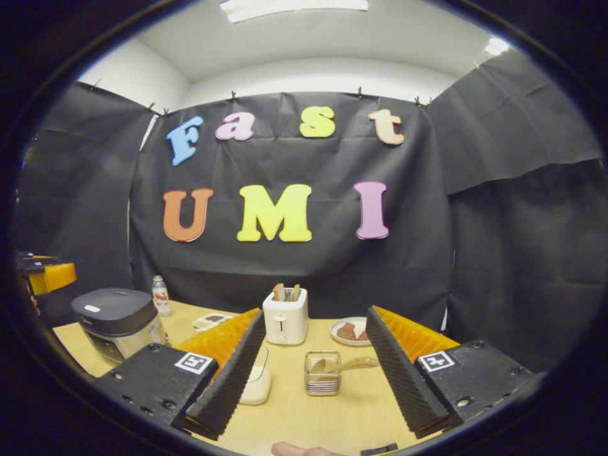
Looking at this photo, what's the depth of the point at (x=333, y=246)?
89.5 cm

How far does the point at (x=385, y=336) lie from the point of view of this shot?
9.7 cm

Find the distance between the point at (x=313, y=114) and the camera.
99.5 cm

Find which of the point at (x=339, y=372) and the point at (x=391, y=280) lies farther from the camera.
The point at (x=391, y=280)

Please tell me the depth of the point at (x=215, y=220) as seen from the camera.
92.5 cm

